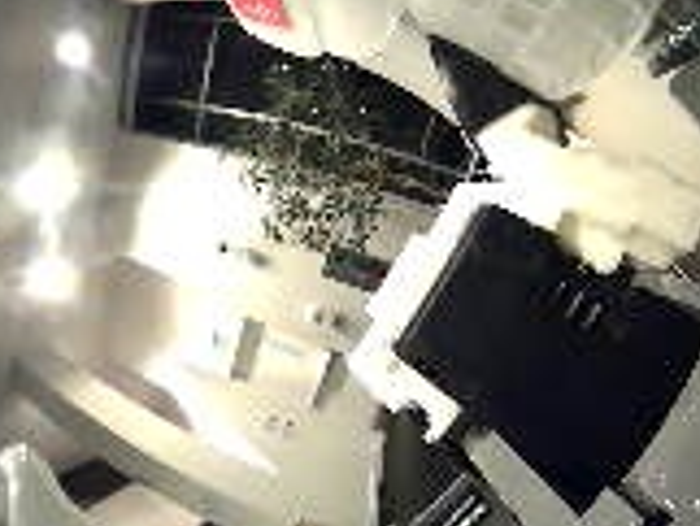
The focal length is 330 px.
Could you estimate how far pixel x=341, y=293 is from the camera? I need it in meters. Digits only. 3.402
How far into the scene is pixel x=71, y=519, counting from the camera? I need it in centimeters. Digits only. 20.0
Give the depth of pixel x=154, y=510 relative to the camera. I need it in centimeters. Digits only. 333.0
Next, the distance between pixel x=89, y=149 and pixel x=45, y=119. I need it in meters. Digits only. 0.699
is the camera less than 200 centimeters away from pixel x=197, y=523 No
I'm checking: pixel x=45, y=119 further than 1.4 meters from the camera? Yes
